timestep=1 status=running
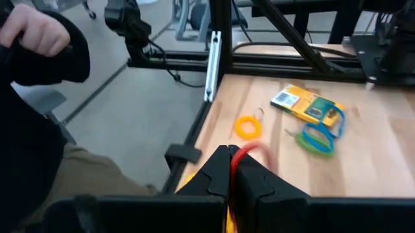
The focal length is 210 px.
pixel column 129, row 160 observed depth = 1383 mm
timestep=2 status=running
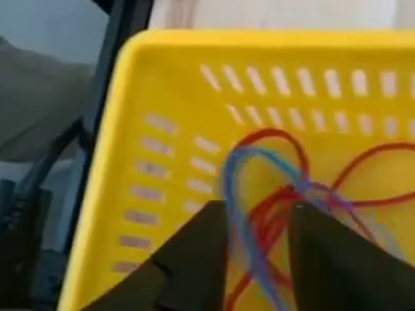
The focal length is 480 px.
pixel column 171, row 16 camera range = 197 mm
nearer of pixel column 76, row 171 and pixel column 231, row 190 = pixel column 231, row 190
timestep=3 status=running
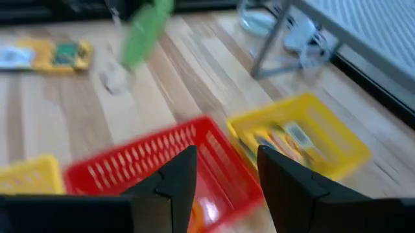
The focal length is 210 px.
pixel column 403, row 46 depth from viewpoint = 233 mm
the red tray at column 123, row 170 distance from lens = 223 mm
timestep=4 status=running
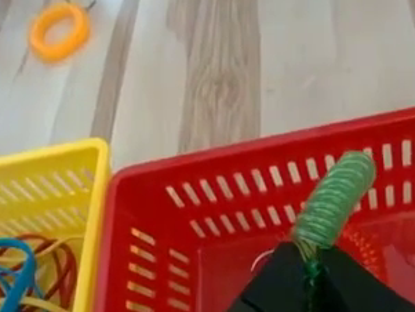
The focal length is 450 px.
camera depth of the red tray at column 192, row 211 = 189 mm
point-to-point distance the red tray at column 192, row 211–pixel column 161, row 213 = 13 mm
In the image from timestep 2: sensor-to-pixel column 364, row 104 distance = 130 mm
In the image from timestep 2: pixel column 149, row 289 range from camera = 65 mm
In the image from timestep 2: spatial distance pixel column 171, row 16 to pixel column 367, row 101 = 100 mm
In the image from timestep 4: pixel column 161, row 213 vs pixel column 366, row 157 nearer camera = pixel column 366, row 157
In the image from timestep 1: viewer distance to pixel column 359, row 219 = 35 mm
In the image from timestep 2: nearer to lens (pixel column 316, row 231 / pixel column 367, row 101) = pixel column 316, row 231
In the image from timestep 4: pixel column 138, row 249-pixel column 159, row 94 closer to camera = pixel column 138, row 249
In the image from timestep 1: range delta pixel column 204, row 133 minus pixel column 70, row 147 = -291 mm
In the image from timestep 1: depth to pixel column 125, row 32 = 517 mm
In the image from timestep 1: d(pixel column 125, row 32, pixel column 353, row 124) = 531 mm
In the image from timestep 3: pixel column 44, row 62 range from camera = 314 mm
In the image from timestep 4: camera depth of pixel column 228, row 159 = 165 mm
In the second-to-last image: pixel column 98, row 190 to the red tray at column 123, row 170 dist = 33 mm
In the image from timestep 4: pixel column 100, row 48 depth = 320 mm
